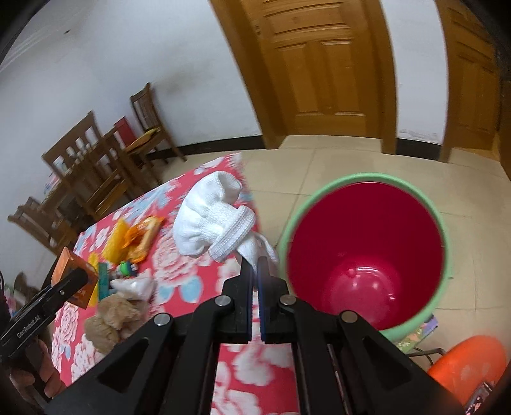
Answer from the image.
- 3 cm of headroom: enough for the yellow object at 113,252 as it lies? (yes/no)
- No
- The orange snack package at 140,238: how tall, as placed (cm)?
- I'd say 4.3 cm.
